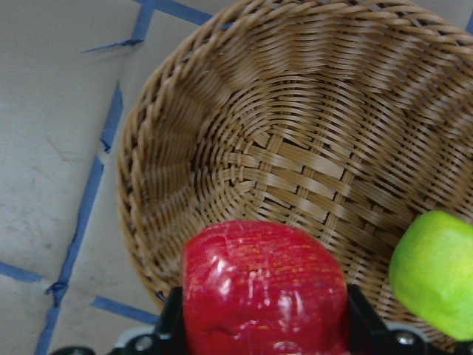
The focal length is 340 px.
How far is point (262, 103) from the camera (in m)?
0.253
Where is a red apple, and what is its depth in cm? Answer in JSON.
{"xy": [262, 288], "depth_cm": 13.2}
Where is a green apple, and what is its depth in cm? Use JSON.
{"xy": [435, 274], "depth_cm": 21.3}
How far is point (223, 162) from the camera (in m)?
0.258
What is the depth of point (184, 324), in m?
0.130
